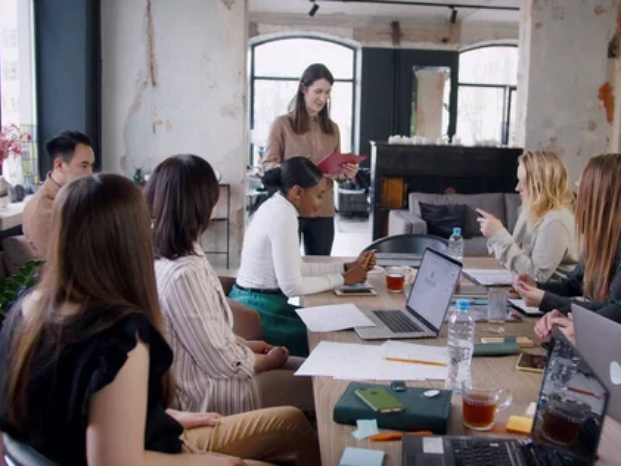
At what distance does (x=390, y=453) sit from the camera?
1.46 m

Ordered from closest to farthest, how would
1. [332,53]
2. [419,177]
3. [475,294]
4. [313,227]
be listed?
[475,294] < [313,227] < [419,177] < [332,53]

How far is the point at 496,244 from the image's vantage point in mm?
3417

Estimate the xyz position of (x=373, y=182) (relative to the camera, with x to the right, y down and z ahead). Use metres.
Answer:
(0.67, -0.53, 7.55)

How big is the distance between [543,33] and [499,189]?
65.2 inches

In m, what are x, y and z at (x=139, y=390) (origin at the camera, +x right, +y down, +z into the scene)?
(-0.32, 0.29, 1.37)

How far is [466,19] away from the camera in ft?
39.4

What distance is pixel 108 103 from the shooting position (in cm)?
631

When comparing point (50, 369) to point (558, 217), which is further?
point (558, 217)

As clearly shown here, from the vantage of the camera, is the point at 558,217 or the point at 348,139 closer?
the point at 558,217

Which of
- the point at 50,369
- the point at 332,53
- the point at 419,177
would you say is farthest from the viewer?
the point at 332,53

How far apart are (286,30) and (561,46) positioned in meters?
6.31

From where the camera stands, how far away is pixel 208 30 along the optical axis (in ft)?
20.5

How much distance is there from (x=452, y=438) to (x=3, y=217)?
3.33 m

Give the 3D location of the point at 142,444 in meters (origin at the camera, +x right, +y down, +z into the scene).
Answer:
(-0.32, 0.40, 1.39)

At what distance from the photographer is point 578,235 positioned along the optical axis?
2.91 metres

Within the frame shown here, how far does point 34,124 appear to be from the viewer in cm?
561

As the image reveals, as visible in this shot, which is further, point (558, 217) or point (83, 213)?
point (558, 217)

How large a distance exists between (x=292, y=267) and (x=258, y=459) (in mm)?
1087

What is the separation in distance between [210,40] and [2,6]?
1715 mm

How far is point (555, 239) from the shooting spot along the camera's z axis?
10.8ft

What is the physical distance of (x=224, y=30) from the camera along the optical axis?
6.27 m

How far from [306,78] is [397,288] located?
1931mm
